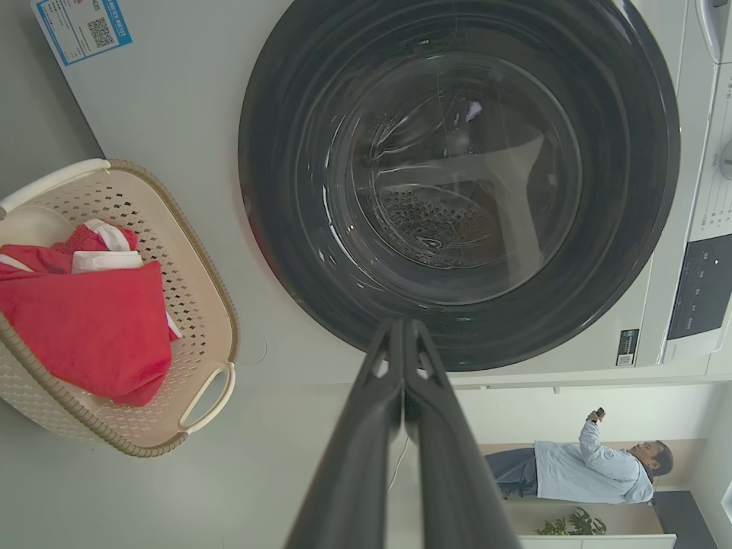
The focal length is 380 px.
- The spot at pixel 129,165 is how far from the camera?
1) 0.099 meters
2) 0.185 meters
3) 0.343 meters
4) 0.639 meters
- 3) 0.343 meters
- whether the dark control panel located at 706,283 is farther from the viewer than the spot at pixel 18,451
1) No
2) Yes
- 1) No
- The spot at pixel 18,451 and the spot at pixel 206,73: distance?
1) 0.067 meters
2) 0.232 meters
3) 0.430 meters
4) 0.125 meters
- 3) 0.430 meters
- The spot at pixel 206,73 is how far from the camera?
1) 0.145 meters
2) 0.316 meters
- 2) 0.316 meters
